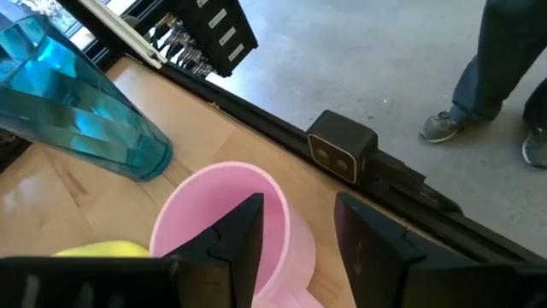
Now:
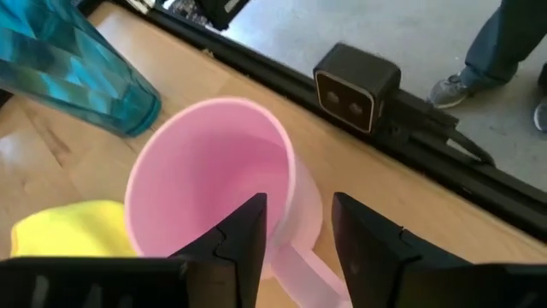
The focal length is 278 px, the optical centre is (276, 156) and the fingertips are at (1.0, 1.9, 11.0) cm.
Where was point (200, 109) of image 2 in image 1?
[209, 171]
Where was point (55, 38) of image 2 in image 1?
[78, 101]
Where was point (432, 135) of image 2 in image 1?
[406, 188]
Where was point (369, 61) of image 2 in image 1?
[351, 126]
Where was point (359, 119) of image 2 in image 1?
[345, 172]
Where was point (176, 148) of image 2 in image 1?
[193, 202]
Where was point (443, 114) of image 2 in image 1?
[413, 171]
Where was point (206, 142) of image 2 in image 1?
[214, 195]
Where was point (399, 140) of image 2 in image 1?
[381, 188]
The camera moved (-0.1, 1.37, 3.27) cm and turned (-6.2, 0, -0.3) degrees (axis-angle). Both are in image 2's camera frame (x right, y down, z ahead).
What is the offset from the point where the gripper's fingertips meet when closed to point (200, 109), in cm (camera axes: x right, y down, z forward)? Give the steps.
Match in image 1: (209, 171)
Lens distortion: small
Corrected for the turn = (209, 171) rotated by (6.2, 0, 0.3) degrees = (209, 141)
Disparity in y = 141 - 109 = 32 px
Pixels from centre = 141 - 156 = -15 px
Depth = (focal length × move down - pixels from centre × move ahead) / disparity = (278 × 1.37 - (-15) × 3.27) / 32 = (380.86 - (-49.05)) / 32 = 429.91 / 32 = 13.4 cm
Right of the camera = (x - centre x) × depth / focal length = (200 - 276) × 13.4 / 278 = -3.7 cm
Down from the camera = (y - centre y) × depth / focal length = (109 - 156) × 13.4 / 278 = -2.3 cm
Offset = (right, down, depth) - fingertips = (-3.7, -2.3, 13.4) - (1.0, 1.9, 11.0) = (-4.7, -4.2, 2.4) cm
Between the fingers? no
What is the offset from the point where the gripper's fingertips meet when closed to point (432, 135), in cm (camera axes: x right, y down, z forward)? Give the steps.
Match in image 1: (406, 188)
Lens distortion: small
Corrected for the turn = (406, 188) rotated by (6.2, 0, 0.3) degrees = (405, 158)
Disparity in x = 405 - 432 = -27 px
Pixels from centre = 405 - 276 = 129 px
Depth = (focal length × move right - pixels from centre × move ahead) / disparity = (278 × (-0.1) - 129 × 3.27) / (-27) = (-27.8 - 421.83) / (-27) = -449.63 / (-27) = 16.7 cm
Right of the camera = (x - centre x) × depth / focal length = (432 - 276) × 16.7 / 278 = 9.4 cm
Down from the camera = (y - centre y) × depth / focal length = (135 - 156) × 16.7 / 278 = -1.3 cm
Offset = (right, down, depth) - fingertips = (9.4, -1.3, 16.7) - (1.0, 1.9, 11.0) = (8.4, -3.2, 5.7) cm
Between the fingers? no
